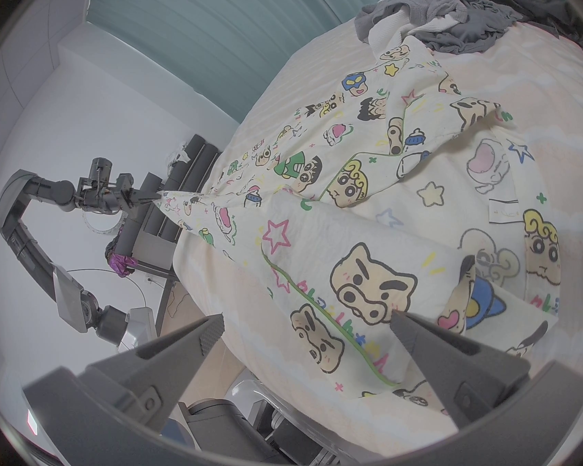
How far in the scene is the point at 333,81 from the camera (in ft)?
0.962

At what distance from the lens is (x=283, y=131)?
0.302m

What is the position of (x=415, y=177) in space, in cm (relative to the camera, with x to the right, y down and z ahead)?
(10.1, -4.5, 12.2)

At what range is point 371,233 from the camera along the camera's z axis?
3.79 inches

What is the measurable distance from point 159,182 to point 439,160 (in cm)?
214.9

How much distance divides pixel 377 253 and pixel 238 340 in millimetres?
196

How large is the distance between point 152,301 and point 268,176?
2485mm

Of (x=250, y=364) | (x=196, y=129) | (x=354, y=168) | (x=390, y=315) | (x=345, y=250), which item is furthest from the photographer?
(x=196, y=129)

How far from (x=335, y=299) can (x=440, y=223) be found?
9.0cm

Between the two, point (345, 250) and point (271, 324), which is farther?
point (271, 324)

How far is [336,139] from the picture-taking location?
20.0 centimetres

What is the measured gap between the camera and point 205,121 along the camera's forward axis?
1.772 metres

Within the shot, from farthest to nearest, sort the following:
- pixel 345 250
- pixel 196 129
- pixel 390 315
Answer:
pixel 196 129, pixel 345 250, pixel 390 315

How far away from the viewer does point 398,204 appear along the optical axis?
123 millimetres

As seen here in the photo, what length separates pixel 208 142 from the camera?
72.45 inches

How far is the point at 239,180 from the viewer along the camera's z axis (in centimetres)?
35.5

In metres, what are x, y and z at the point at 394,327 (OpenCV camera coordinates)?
(0.054, 0.050, 0.079)

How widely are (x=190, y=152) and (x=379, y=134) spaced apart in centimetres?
211.3

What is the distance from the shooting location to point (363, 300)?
0.298ft

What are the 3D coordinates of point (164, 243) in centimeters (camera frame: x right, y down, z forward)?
(-147.5, 13.3, 181.6)

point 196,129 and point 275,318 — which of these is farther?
point 196,129

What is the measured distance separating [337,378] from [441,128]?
0.647ft
